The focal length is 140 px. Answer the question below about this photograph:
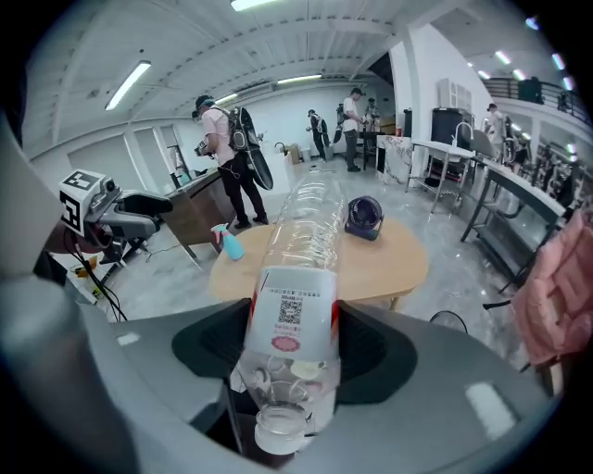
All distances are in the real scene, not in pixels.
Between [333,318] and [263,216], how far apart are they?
1697 mm

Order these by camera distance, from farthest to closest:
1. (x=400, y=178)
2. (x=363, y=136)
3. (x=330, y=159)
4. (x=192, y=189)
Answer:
(x=330, y=159)
(x=363, y=136)
(x=400, y=178)
(x=192, y=189)

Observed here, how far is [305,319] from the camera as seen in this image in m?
0.064

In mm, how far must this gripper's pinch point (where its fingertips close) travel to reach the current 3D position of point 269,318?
42

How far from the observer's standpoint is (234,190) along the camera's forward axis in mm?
1350

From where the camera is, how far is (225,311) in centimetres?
6.4

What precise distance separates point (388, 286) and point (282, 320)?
0.500 metres

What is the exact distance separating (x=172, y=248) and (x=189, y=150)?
13.804 ft

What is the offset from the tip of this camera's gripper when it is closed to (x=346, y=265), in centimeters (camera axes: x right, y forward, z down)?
(21.3, 41.4, 7.2)

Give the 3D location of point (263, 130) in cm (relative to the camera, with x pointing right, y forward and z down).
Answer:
(-104.0, 419.1, -362.1)

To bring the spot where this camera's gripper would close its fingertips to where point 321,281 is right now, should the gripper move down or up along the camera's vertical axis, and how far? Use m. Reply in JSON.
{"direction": "up", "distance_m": 0.026}

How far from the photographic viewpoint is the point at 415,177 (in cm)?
165.7

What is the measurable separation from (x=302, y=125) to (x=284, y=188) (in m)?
3.368

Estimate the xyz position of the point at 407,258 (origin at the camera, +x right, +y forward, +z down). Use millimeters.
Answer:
(463, 473, 103)

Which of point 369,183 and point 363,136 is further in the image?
point 363,136

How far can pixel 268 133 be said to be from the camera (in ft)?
14.060

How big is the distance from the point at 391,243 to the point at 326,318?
64.8cm

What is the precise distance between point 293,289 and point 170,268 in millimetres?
2047

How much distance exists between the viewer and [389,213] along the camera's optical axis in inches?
58.17

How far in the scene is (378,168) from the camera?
2226mm

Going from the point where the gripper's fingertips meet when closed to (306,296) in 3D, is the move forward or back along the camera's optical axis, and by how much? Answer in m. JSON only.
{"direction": "back", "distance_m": 0.037}

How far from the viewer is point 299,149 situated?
4613 mm

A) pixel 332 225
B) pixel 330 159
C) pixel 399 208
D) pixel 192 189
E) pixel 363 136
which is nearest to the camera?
pixel 332 225

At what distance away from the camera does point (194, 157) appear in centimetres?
400.0

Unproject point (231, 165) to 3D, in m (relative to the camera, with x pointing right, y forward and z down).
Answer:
(-0.590, 1.189, -0.648)

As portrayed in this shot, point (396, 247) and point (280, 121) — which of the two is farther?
point (280, 121)
